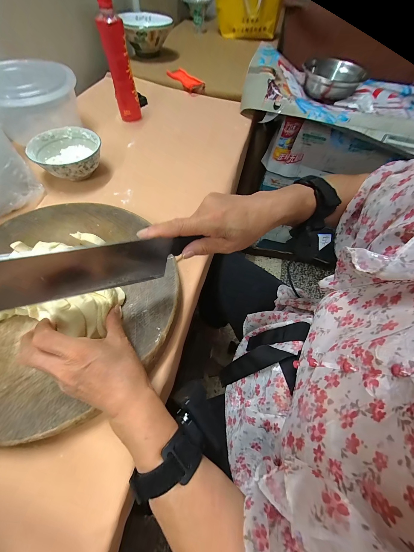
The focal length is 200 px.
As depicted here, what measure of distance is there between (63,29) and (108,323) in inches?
44.28

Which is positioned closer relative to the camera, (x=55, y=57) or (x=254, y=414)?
(x=254, y=414)

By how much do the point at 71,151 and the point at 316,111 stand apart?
0.685 m

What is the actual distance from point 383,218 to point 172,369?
33.5 cm

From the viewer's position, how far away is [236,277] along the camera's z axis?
59.4 cm

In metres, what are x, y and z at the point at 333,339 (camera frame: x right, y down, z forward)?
(0.140, 0.071, 0.225)

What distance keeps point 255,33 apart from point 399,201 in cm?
135.4

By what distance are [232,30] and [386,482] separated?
183.3 centimetres

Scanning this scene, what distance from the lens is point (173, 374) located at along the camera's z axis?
0.305 m

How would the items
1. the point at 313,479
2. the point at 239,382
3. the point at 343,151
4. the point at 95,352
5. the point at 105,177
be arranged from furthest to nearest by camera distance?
the point at 343,151 → the point at 105,177 → the point at 239,382 → the point at 95,352 → the point at 313,479

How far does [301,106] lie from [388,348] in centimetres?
72.2

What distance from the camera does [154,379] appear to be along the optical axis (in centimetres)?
28.3

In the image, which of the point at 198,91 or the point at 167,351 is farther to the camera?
the point at 198,91

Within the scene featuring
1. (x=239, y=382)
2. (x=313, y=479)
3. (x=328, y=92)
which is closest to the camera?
(x=313, y=479)

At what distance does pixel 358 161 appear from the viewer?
744 millimetres

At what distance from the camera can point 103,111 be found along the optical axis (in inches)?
24.56

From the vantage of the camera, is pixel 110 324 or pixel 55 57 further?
pixel 55 57

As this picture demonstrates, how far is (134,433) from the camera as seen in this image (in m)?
0.198

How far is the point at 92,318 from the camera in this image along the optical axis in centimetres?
24.7

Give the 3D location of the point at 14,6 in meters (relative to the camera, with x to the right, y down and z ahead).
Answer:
(-0.620, -0.867, 0.656)

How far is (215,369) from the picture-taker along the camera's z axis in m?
0.948

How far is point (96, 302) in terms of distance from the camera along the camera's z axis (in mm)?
252

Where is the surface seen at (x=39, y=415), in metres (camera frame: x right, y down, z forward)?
(-0.186, 0.155, 0.226)
